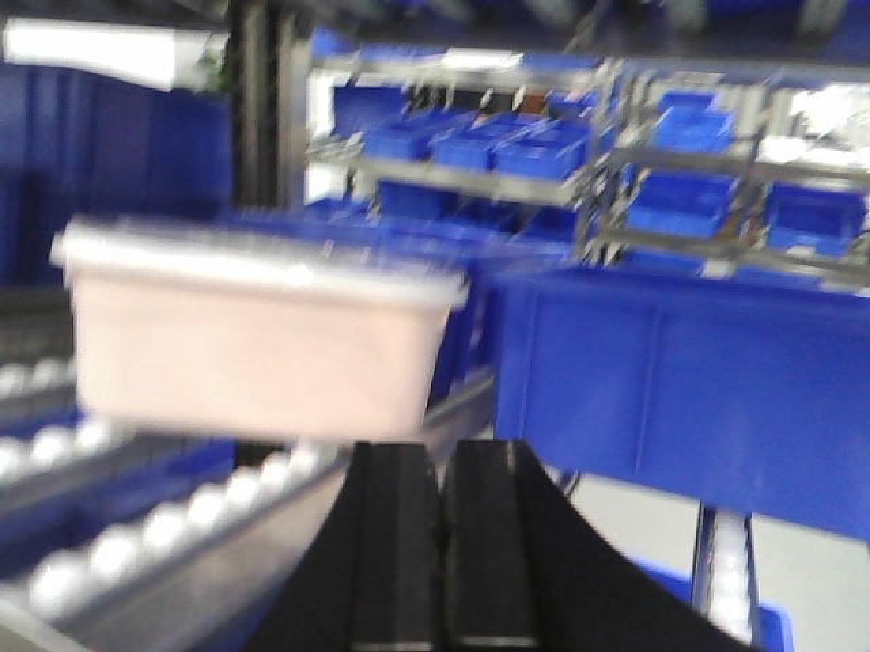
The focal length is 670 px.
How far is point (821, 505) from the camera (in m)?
0.518
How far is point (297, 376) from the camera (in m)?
0.530
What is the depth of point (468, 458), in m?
0.111
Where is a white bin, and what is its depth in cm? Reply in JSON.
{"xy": [212, 332], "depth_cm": 51.1}
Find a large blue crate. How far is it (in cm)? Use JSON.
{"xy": [717, 393], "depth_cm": 53.3}
